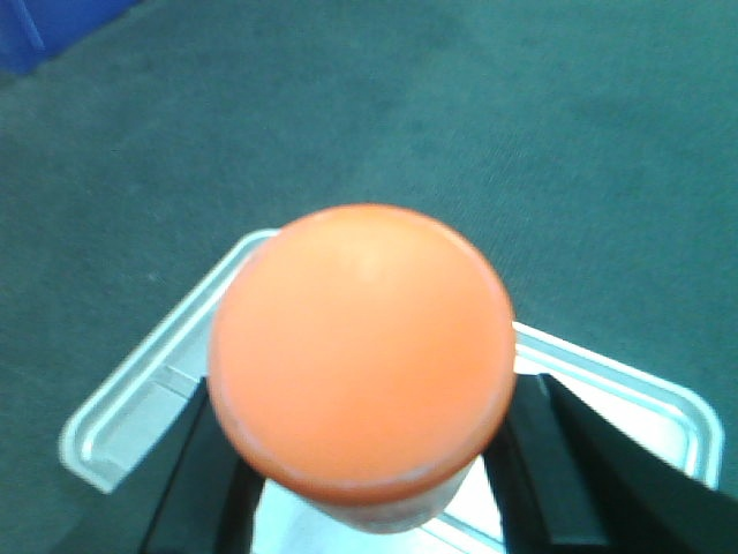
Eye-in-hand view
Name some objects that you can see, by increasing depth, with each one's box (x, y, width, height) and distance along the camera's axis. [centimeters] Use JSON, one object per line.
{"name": "silver metal tray", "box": [60, 230, 663, 324], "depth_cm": 24.8}
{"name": "blue plastic bin", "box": [0, 0, 137, 73], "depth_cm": 42.8}

